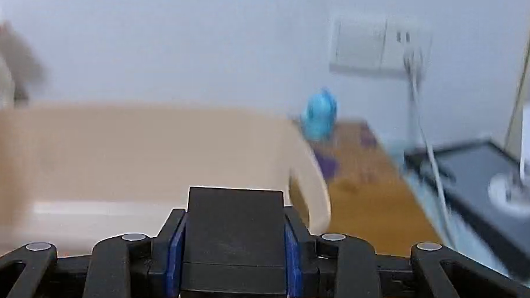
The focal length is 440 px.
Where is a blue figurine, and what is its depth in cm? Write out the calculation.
Pixel: (319, 115)
Edges: (312, 141), (327, 90)
Apparent size = √((327 − 312)² + (141 − 90)²) = 53 px
True size ≈ 7.9 cm
Distance = focal length × true size ÷ apparent size = 440 × 7.9 ÷ 53 = 65.6 cm
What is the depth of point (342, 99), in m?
0.71
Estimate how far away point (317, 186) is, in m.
0.31
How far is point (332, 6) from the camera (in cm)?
64.4
